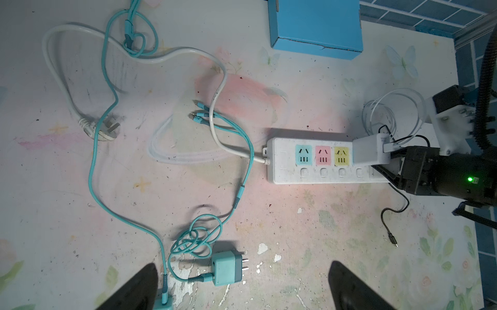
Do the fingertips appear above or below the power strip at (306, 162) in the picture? below
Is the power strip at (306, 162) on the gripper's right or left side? right
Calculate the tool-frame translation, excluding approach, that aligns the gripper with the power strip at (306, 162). right by 0.11 m and down by 0.05 m
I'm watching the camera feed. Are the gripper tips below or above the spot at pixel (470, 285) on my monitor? above
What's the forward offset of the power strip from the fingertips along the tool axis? approx. 0.22 m
